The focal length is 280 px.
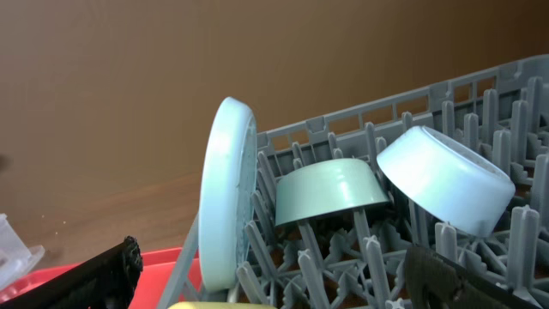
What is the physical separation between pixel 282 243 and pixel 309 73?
36.0 cm

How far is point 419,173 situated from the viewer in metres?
0.23

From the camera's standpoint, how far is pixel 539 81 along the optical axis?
1.238ft

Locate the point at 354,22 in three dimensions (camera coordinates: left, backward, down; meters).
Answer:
(-0.157, -0.524, -0.248)

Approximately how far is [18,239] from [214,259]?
1.776 feet

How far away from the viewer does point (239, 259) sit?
24.3 centimetres

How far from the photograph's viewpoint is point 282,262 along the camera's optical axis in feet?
1.08

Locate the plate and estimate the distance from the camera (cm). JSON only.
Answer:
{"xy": [228, 193], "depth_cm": 21.0}

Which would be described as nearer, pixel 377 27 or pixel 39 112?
pixel 377 27

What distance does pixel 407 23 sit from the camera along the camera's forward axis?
0.52 metres

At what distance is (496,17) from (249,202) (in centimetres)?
57.6

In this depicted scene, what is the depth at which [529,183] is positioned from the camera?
0.31 meters

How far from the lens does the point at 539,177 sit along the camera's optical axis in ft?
0.83

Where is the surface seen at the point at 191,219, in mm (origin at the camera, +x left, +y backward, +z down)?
(141, -490, 116)

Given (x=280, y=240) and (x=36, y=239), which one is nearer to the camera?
(x=280, y=240)

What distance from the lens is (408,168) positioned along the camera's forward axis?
0.24 m

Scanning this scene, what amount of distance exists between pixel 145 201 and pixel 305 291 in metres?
0.47

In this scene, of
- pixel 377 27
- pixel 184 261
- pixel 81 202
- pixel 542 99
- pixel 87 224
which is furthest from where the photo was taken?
pixel 81 202
